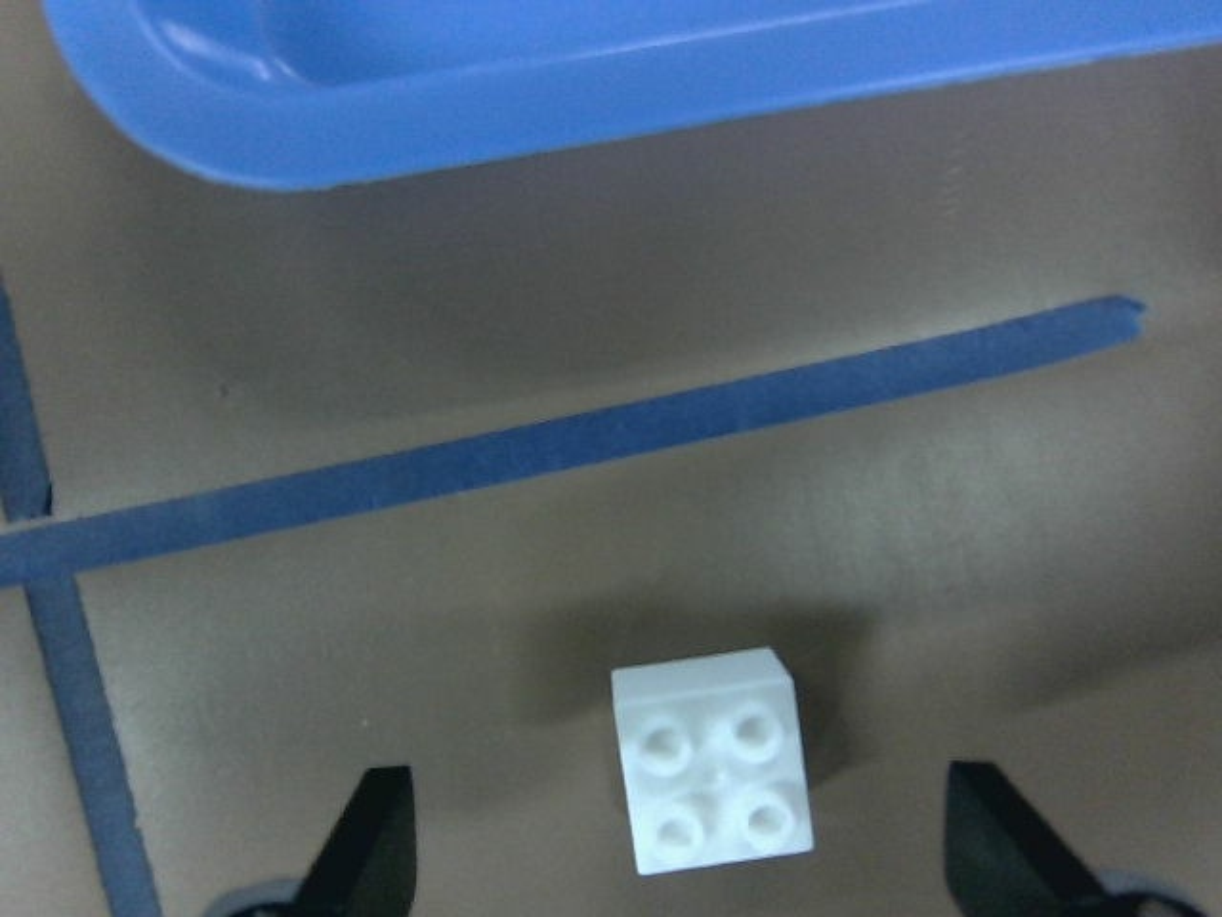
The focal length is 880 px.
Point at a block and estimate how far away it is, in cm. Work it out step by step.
Location: (711, 782)
Edge pixels: (697, 658), (727, 865)
Span in the image = sqrt((727 - 697)^2 + (865 - 658)^2) = 209 px
Physical span: about 3.6 cm
Distance = focal length * physical span / span in the image = 880 * 3.6 / 209 = 15.2 cm
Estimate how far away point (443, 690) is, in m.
0.18
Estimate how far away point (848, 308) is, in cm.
17.3
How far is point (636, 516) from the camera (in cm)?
17.4
